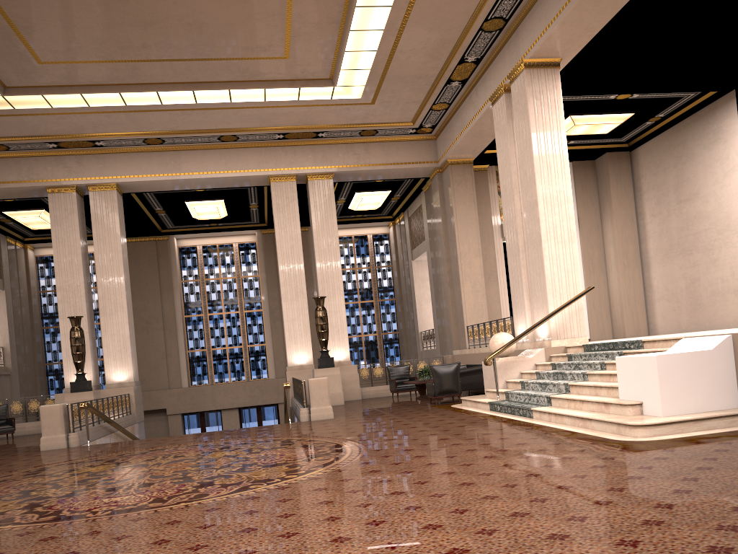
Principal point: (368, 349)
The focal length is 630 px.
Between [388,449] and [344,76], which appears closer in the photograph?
[388,449]

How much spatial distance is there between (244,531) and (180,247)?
21.6 m

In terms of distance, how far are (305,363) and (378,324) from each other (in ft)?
26.9

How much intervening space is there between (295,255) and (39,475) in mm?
10478

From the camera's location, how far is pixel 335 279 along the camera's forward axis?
58.1ft

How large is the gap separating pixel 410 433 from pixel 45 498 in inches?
178

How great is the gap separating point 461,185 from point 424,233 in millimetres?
3704

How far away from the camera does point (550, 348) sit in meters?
11.7

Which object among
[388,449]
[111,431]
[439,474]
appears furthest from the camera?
[111,431]

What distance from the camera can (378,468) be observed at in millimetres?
6186

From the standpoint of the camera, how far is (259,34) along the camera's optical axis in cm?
1211

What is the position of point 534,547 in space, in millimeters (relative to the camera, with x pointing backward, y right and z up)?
(-3335, 869, -1035)

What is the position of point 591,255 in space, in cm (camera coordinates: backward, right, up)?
(-1890, 662, 280)

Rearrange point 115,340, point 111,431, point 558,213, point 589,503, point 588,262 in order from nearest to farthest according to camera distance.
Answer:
point 589,503 < point 558,213 < point 111,431 < point 115,340 < point 588,262

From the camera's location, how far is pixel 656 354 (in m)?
7.03

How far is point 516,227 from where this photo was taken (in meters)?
12.9

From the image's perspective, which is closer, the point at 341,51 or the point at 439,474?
the point at 439,474

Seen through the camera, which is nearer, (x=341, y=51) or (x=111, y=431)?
(x=341, y=51)

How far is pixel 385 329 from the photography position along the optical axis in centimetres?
2535

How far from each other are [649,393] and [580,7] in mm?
6769

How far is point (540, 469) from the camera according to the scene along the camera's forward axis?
17.5 ft

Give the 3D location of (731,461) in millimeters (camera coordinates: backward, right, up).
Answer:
(-4964, 2832, -870)

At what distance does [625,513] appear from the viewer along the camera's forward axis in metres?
3.80
